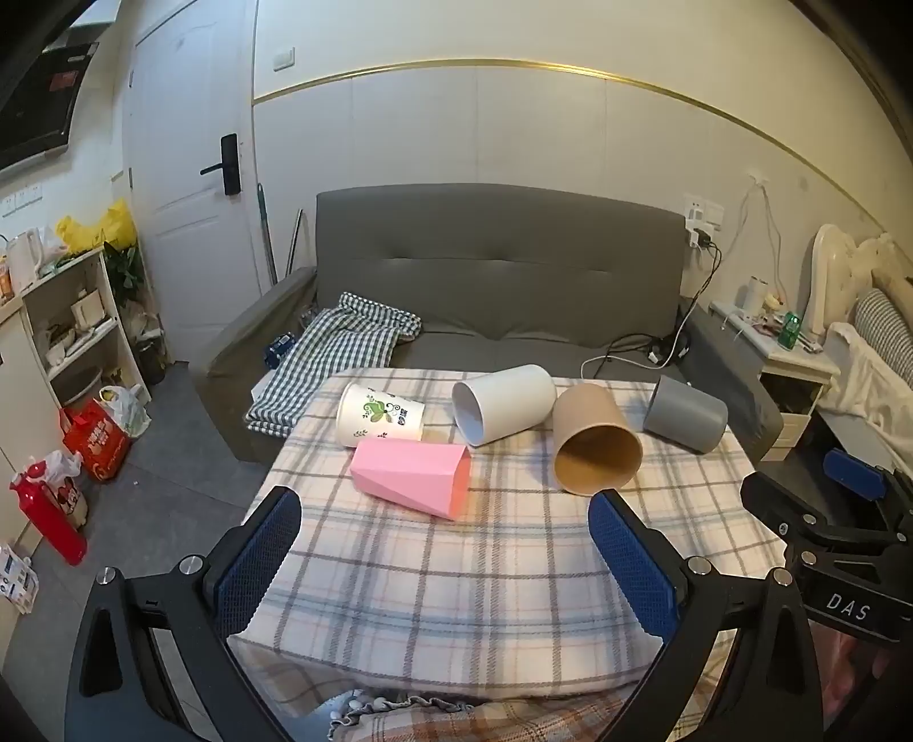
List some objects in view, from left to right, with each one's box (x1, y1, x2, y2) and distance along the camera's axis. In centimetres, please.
1. gray sofa: [191, 184, 782, 463]; 95.8 cm
2. checkered cloth: [232, 369, 782, 740]; 23.4 cm
3. checkered cloth: [245, 292, 421, 438]; 91.1 cm
4. white paper cup: [336, 382, 425, 447]; 33.4 cm
5. pink cup: [350, 438, 470, 520]; 27.1 cm
6. white paper cup: [451, 365, 556, 446]; 33.5 cm
7. brown cylindrical container: [552, 383, 643, 495]; 35.2 cm
8. gray cylindrical container: [644, 377, 728, 453]; 33.9 cm

